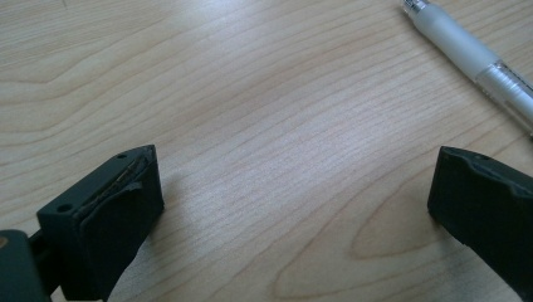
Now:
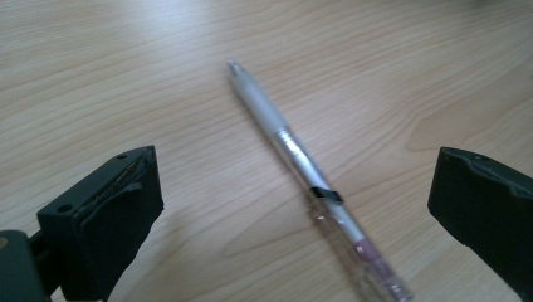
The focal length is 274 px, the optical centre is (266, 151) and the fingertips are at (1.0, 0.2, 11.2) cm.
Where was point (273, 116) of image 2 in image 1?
[476, 49]
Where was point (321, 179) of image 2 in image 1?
out of view
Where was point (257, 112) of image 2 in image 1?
[449, 49]
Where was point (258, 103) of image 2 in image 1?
[452, 38]
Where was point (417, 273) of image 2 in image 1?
out of view
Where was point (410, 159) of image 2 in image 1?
out of view
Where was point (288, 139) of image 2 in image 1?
[502, 75]
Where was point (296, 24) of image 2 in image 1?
out of view
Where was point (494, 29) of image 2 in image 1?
out of view
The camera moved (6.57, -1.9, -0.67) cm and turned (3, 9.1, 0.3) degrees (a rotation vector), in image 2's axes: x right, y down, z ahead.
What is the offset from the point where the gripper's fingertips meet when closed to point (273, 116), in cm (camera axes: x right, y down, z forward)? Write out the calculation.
Same point in image 1: (476, 49)
Lens distortion: small
Without the rotation = (476, 49) rotated by (-3, -9.1, -0.3) degrees = (411, 73)
Parallax in x = 411 - 273 = 138 px
Pixels from centre = 411 - 266 = 145 px
Depth = (focal length × move right - pixels from centre × move ahead) / parallax = (274 × 6.57 - 145 × (-0.67)) / 138 = (1800.18 - (-97.15)) / 138 = 1897.33 / 138 = 13.7 cm
Right of the camera = (x - centre x) × depth / focal length = (273 - 266) × 13.7 / 274 = 0.3 cm
Down from the camera = (y - centre y) × depth / focal length = (116 - 151) × 13.7 / 274 = -1.8 cm
From the fingertips = (right, down, depth) - fingertips = (0.3, -1.8, 13.7) - (1.0, 0.2, 11.2) = (-0.7, -2.0, 2.5) cm
Is that point where the fingertips would close? no
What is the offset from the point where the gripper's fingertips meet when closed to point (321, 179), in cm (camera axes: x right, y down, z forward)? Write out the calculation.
Same point in image 1: out of view, so can't triangulate
Depth ≈ 12.4 cm
Right of the camera = (x - centre x) × depth / focal length = (321 - 266) × 12.4 / 274 = 2.5 cm
Down from the camera = (y - centre y) × depth / focal length = (179 - 151) × 12.4 / 274 = 1.3 cm
From the fingertips = (right, down, depth) - fingertips = (2.5, 1.3, 12.4) - (1.0, 0.2, 11.2) = (1.5, 1.1, 1.2) cm
Is that point where the fingertips would close? maybe
